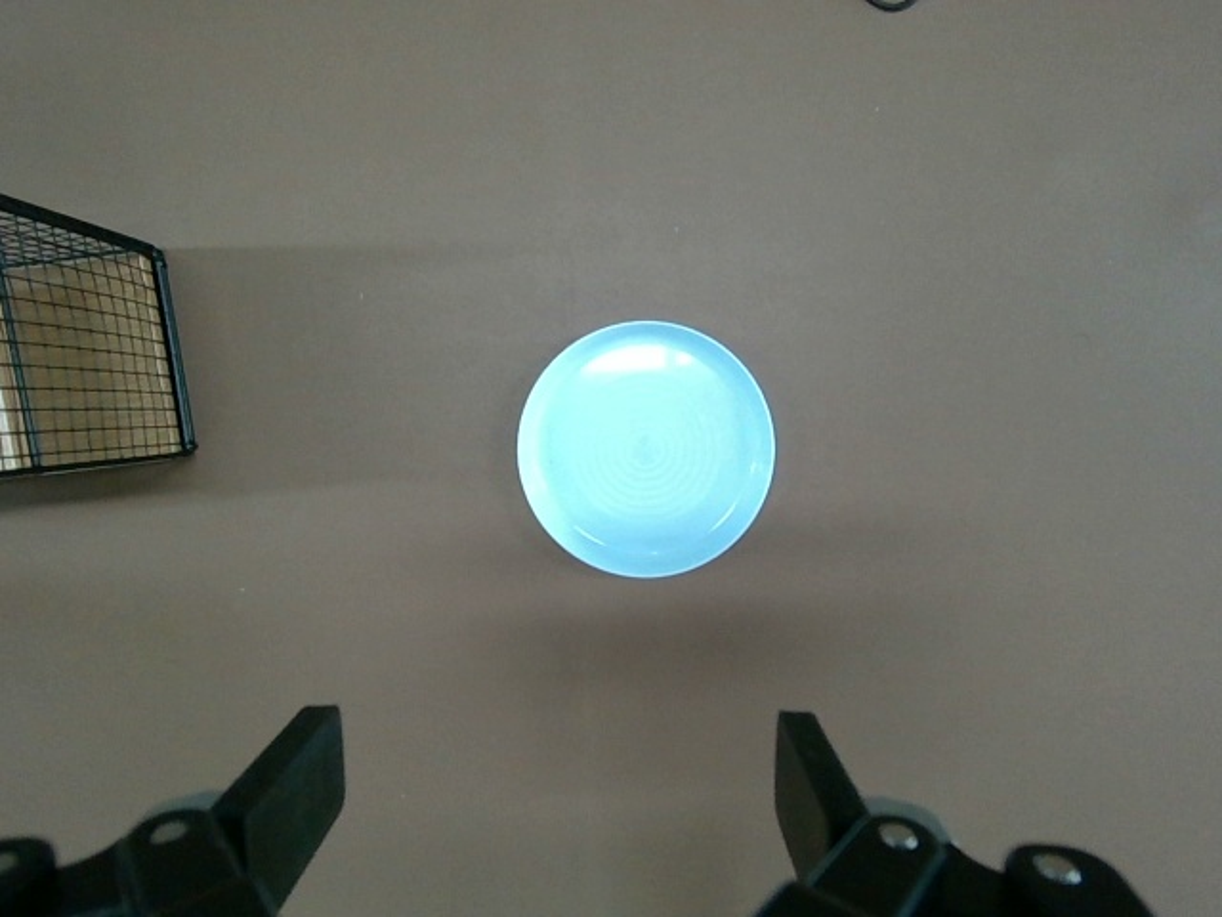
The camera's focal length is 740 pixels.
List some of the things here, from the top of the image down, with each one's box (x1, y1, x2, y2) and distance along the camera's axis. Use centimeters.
1. black wire basket: [0, 195, 197, 478], 54.2 cm
2. light blue plate: [517, 321, 775, 577], 54.6 cm

